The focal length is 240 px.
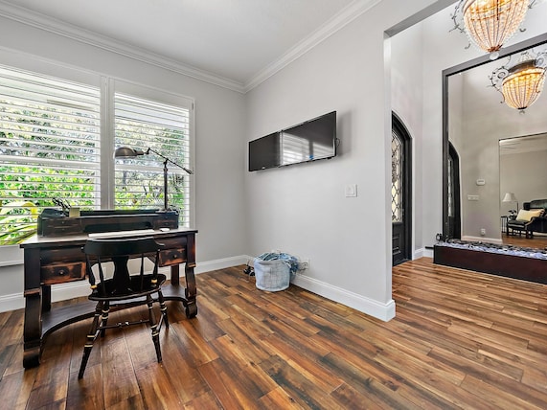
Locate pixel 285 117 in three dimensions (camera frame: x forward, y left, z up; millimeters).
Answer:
(3213, -159, 1156)

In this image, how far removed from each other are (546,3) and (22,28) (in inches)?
252

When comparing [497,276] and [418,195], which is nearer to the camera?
[497,276]

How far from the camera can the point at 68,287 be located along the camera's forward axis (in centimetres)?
258

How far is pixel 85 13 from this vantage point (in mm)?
2355

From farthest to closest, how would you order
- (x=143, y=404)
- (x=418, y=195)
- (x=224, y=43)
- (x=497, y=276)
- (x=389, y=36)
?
(x=418, y=195) → (x=497, y=276) → (x=224, y=43) → (x=389, y=36) → (x=143, y=404)

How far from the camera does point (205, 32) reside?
2650mm

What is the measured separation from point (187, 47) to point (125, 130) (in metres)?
1.25

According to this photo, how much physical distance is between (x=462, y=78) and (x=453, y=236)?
303 cm

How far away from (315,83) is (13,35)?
10.0 ft

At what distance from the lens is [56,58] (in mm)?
2495

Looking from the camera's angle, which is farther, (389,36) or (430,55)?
(430,55)

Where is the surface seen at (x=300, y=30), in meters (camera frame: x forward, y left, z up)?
(2.67, -0.29, 1.92)

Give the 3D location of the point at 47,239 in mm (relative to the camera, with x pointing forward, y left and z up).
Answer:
(1711, 1622, -244)

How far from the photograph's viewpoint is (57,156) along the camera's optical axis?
8.13 ft

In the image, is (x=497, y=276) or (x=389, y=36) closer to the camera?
(x=389, y=36)

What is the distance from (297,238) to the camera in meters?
3.06

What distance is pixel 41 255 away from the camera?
159cm

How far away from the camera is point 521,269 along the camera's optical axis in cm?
320

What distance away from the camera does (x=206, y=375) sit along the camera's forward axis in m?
1.45

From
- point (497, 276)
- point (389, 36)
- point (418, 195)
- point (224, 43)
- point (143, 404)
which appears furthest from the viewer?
point (418, 195)

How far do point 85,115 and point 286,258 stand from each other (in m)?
2.79

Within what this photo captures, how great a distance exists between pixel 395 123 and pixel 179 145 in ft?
10.9
